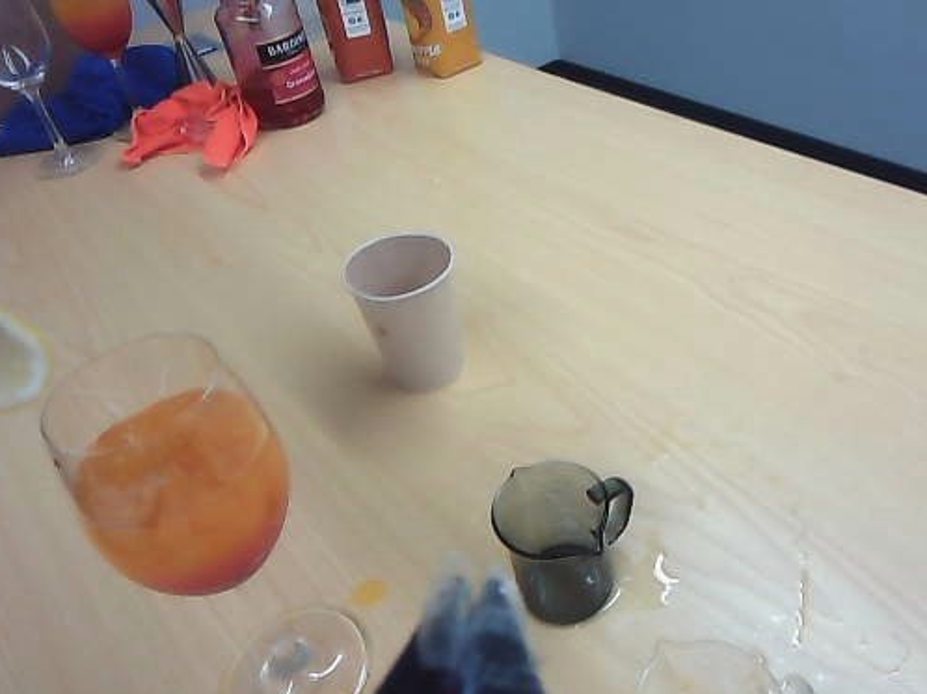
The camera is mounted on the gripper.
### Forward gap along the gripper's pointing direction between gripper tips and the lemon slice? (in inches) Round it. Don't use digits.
six inches

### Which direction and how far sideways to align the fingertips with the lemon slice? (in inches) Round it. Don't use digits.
seven inches to the left

